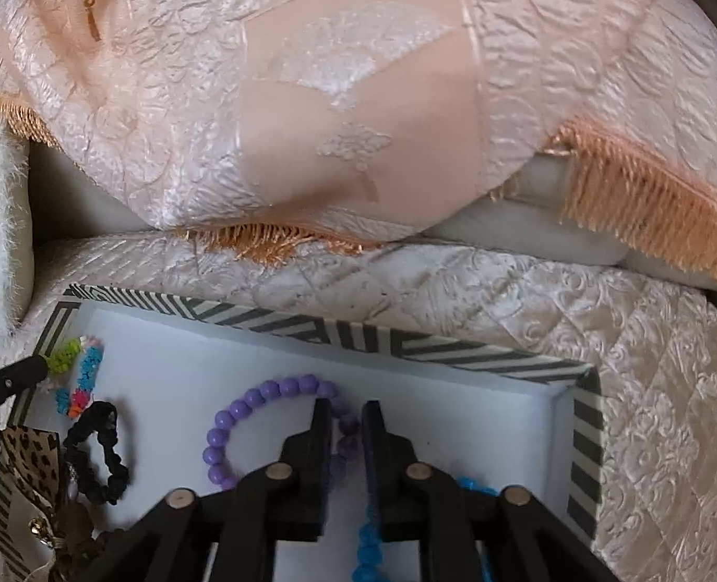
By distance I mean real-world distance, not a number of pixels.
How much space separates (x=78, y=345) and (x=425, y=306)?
25.1cm

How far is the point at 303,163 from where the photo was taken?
0.12 m

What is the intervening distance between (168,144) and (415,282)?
0.16 metres

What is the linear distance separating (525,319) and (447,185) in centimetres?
7.8

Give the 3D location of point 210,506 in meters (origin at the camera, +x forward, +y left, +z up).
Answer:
(0.061, 0.037, -0.054)

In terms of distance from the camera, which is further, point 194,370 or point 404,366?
point 194,370

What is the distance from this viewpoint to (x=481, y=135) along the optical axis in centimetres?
10.1

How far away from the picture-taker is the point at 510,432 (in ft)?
0.37

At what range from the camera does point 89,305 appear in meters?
0.19

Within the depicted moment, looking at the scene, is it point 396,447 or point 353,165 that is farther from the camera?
point 353,165

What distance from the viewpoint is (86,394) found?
14.6cm

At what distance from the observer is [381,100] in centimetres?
9.8

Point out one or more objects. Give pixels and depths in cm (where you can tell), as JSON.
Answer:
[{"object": "blue bead bracelet", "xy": [372, 560]}, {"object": "pink fringed pillow", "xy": [305, 101], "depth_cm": 10.6}, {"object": "purple bead bracelet", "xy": [252, 399]}, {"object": "black scrunchie", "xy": [96, 456], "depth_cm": 12.4}]

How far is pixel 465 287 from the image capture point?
0.17 metres

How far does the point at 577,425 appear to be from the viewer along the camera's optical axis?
92mm

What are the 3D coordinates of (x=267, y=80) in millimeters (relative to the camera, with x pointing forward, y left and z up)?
(110, 36, 90)

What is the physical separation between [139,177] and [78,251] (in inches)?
11.83

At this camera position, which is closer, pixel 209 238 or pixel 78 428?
pixel 78 428
